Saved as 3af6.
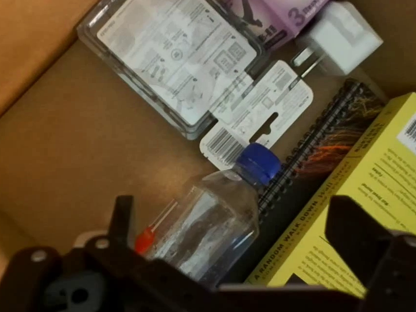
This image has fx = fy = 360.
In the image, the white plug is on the right.
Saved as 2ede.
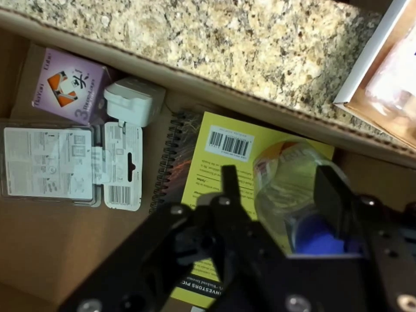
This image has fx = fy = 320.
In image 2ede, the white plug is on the left.
